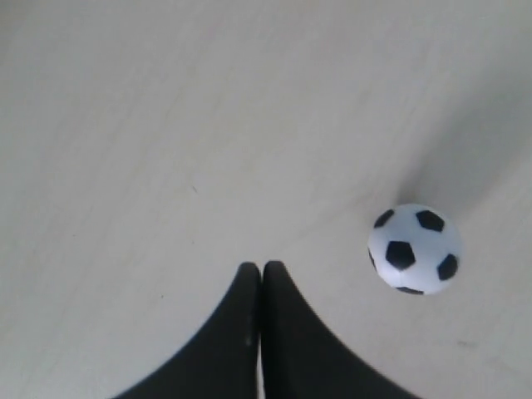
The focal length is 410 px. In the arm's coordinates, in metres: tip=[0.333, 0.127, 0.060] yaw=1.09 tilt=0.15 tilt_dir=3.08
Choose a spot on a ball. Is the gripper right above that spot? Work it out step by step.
Ball: pixel (414, 244)
Where the gripper would land: (270, 220)
Error right in the picture ≈ 0.053 m
Error up in the picture ≈ 0.004 m
Picture right, in the arm's axes = (cos(yaw), sin(yaw)) = (cos(1.09), sin(1.09)) = (0.462, 0.887)
Picture up, in the arm's axes = (-sin(yaw), cos(yaw)) = (-0.887, 0.462)
Move = error right × picture right + error up × picture up = 0.053 × (0.462, 0.887) + 0.004 × (-0.887, 0.462) = (0.021, 0.049) m
New position = tip + move = (0.333, 0.127) + (0.021, 0.049) = (0.354, 0.176) m
Distance to move = √(0.021² + 0.049²) = 0.053 m
Lined up (within 0.02 m)? 0.053 ≥ 0.02, so no
